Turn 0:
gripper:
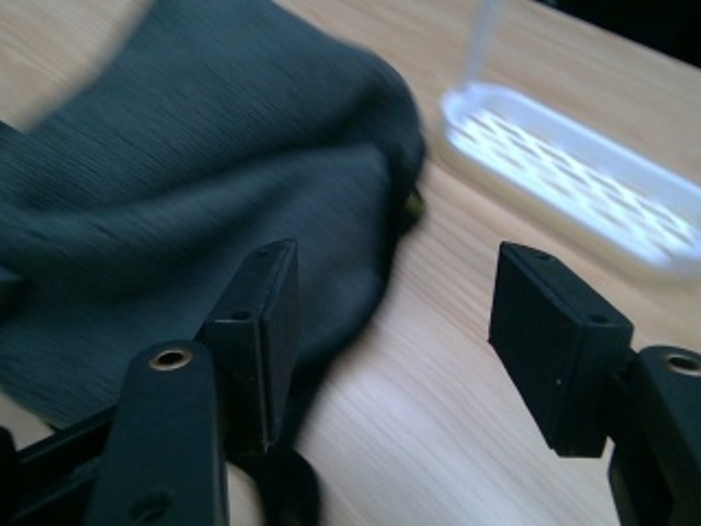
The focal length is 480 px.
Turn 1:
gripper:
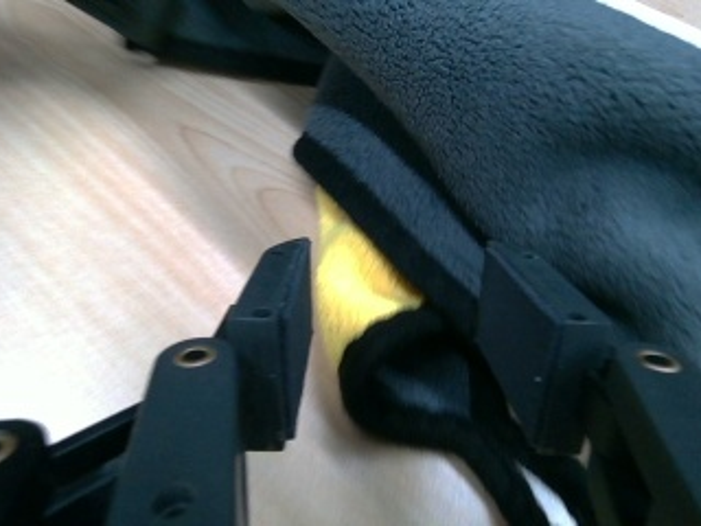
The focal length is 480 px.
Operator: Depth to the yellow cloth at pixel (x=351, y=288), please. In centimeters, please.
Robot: 14.7 centimetres
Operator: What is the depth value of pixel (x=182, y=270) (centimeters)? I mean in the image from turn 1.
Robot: 15.6 centimetres
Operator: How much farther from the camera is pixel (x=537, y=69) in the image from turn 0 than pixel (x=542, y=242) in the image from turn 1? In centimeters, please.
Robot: 26.7 centimetres
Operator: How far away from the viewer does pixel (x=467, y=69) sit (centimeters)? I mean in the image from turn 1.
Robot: 13.8 centimetres
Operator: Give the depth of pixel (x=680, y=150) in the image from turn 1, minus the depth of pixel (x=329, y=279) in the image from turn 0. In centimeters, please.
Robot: -8.2 centimetres
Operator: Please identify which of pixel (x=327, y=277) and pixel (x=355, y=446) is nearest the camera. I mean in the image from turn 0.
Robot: pixel (x=355, y=446)
